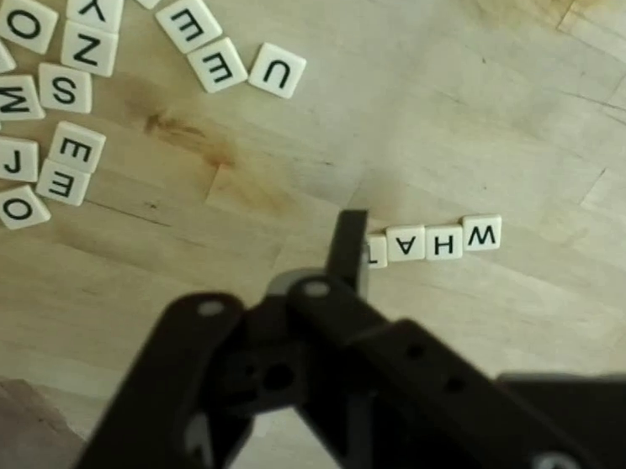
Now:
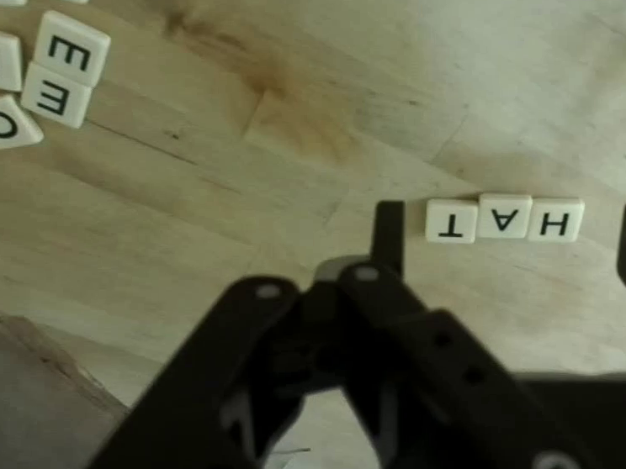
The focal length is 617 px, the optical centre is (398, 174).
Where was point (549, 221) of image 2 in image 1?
[439, 243]
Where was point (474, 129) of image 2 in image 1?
[374, 178]
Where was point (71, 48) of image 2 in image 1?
[77, 146]
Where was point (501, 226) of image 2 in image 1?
[405, 251]
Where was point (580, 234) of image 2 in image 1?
[464, 251]
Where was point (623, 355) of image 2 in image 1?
[522, 353]
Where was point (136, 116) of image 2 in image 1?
[123, 193]
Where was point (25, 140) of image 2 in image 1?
[37, 220]
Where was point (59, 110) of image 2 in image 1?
[65, 193]
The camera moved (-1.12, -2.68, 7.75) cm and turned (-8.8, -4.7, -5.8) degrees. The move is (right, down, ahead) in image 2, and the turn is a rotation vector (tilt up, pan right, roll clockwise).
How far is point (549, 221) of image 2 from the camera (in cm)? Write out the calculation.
Same point in image 1: (439, 243)
Lens distortion: small
With the camera's turn undone = (439, 243) rotated by (8.8, 4.7, 5.8) degrees = (487, 155)
Shift in y = 155 - 221 = -66 px
Pixels from centre = 155 - 174 = -19 px
Depth = (focal length × move down - pixels from centre × move ahead) / shift = (617 × (-2.68) - (-19) × 7.75) / (-66) = (-1653.56 - (-147.25)) / (-66) = -1506.31 / (-66) = 22.8 cm
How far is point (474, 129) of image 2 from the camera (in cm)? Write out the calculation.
Same point in image 1: (374, 178)
Lens distortion: small
With the camera's turn undone = (374, 178) rotated by (8.8, 4.7, 5.8) degrees = (429, 83)
Shift in y = 83 - 129 = -46 px
Pixels from centre = 83 - 174 = -91 px
Depth = (focal length × move down - pixels from centre × move ahead) / shift = (617 × (-2.68) - (-91) × 7.75) / (-46) = (-1653.56 - (-705.25)) / (-46) = -948.31 / (-46) = 20.6 cm
